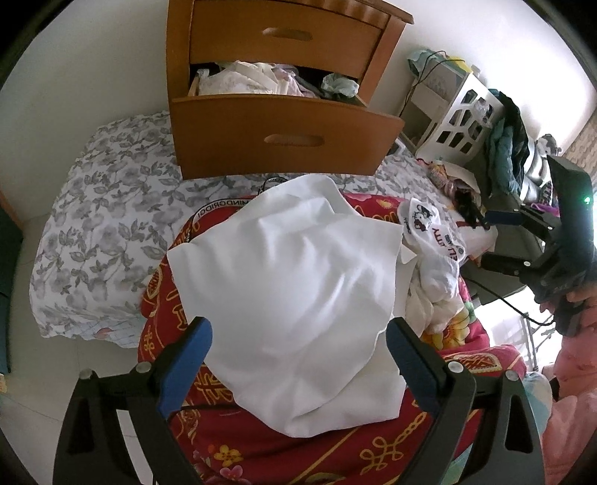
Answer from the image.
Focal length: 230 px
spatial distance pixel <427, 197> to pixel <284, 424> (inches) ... 31
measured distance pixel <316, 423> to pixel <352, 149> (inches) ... 16
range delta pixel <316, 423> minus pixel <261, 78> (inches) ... -7
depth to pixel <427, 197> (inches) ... 26
